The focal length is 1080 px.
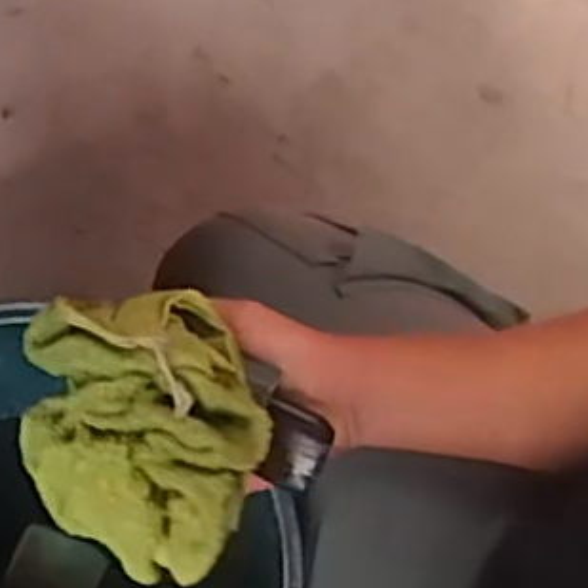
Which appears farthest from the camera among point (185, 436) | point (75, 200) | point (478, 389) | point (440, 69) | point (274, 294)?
point (440, 69)

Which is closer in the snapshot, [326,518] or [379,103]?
[326,518]

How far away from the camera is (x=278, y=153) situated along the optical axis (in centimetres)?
110.2

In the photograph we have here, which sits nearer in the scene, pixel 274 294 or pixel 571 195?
pixel 274 294

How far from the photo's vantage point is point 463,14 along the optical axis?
4.007 feet

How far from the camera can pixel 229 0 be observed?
116.4 centimetres

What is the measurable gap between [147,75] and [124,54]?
0.036m

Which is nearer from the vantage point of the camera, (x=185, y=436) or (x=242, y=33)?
(x=185, y=436)

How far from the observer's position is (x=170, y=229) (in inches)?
41.74

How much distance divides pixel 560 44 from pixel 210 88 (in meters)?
0.410

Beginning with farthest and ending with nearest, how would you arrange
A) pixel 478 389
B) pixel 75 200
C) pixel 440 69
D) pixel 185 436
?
pixel 440 69 > pixel 75 200 > pixel 478 389 > pixel 185 436

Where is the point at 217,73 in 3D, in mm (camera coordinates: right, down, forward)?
(-79, -230, 1112)

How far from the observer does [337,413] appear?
0.575 metres

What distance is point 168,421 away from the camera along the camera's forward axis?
51.2 centimetres

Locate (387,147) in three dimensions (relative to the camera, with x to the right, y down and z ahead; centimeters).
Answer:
(9.6, -15.1, 111.5)

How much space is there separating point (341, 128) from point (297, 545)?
60.7cm

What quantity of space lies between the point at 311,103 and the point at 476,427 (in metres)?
0.627

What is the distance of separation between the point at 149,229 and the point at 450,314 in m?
0.457

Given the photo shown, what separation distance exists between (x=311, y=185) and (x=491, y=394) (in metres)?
0.568

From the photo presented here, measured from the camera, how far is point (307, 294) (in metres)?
0.659

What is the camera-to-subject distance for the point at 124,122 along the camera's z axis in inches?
42.29

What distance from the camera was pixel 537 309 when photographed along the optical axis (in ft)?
3.476

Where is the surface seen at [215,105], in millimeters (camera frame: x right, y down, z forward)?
(-80, -193, 1099)
